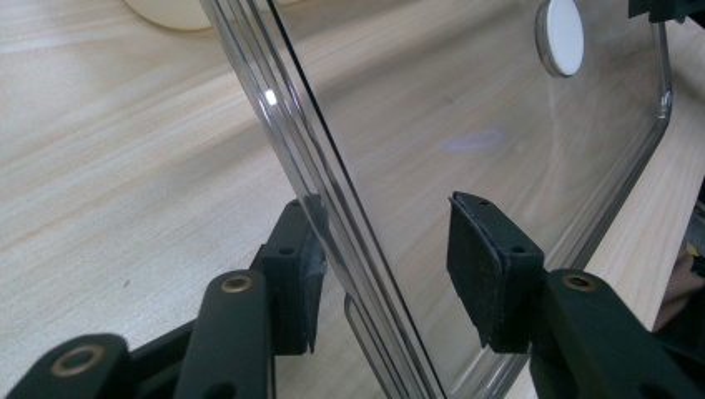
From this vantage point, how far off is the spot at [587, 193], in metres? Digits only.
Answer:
0.217
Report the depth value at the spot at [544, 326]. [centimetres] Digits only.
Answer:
6.9
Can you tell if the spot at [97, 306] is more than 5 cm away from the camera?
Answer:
Yes.
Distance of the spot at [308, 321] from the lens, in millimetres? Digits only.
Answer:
79
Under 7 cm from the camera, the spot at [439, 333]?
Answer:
No.
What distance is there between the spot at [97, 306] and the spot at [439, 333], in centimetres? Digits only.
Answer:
11.7
